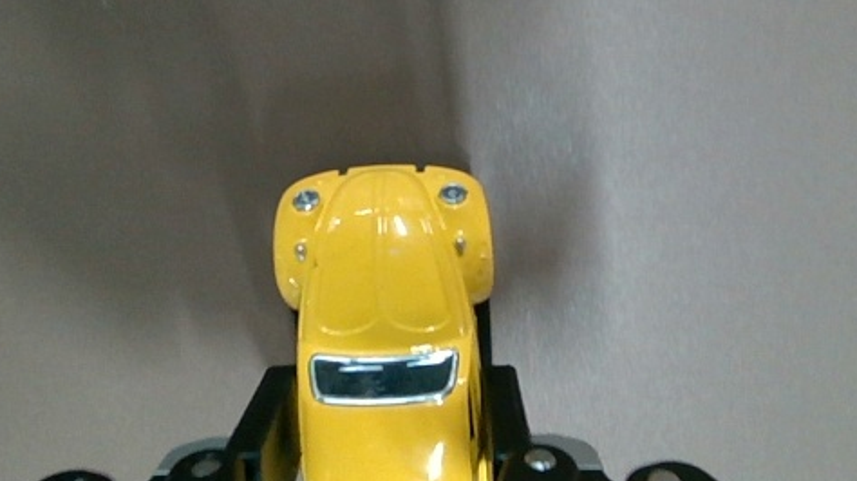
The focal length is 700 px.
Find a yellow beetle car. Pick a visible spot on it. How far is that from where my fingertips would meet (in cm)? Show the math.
Where the fingertips would meet: at (392, 398), depth ≈ 16.4 cm
Yellow beetle car: at (380, 395), depth ≈ 12.2 cm
Ahead = object depth − fingertip depth = 12.2 − 16.4 = -4.2 cm
Right of the fingertips ≈ 0.1 cm
Down from the fingertips ≈ -1.6 cm
Total distance = √(ahead² + right² + down²) = √((-4.2)² + 0.1² + (-1.6)²) = 4.5 cm
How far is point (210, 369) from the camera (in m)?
0.163
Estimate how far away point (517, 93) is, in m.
0.153
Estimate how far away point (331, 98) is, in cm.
15.4
